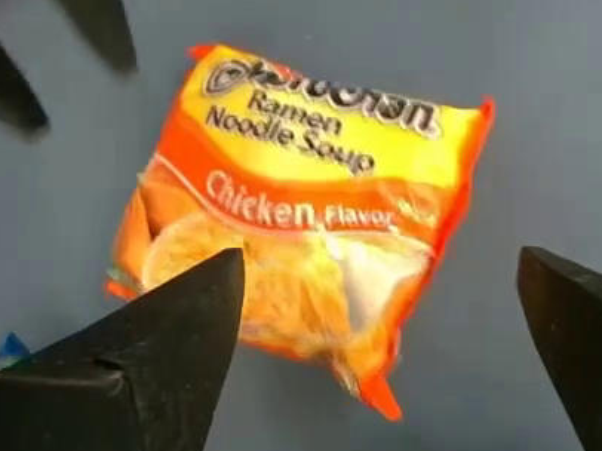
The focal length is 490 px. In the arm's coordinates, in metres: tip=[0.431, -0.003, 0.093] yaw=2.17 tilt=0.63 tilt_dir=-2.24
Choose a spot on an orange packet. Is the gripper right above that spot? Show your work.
Orange packet: pixel (306, 209)
Where the gripper would land: (408, 285)
Gap right in the picture ≈ -0.034 m
Gap up in the picture ≈ 0.025 m
Picture right, in the arm's axes = (cos(yaw), sin(yaw)) = (cos(2.17), sin(2.17)) = (-0.564, 0.826)
Picture up, in the arm's axes = (-sin(yaw), cos(yaw)) = (-0.826, -0.564)
Move = gap right · picture right + gap up · picture up = -0.034 · (-0.564, 0.826) + 0.025 · (-0.826, -0.564) = (-0.001, -0.042) m
Target = tip + move = (0.431, -0.003) + (-0.001, -0.042) = (0.430, -0.045) m
Length of the move = √((-0.001)² + (-0.042)²) = 0.042 m
Lined up (within 0.02 m)? 0.042 ≥ 0.02, so no
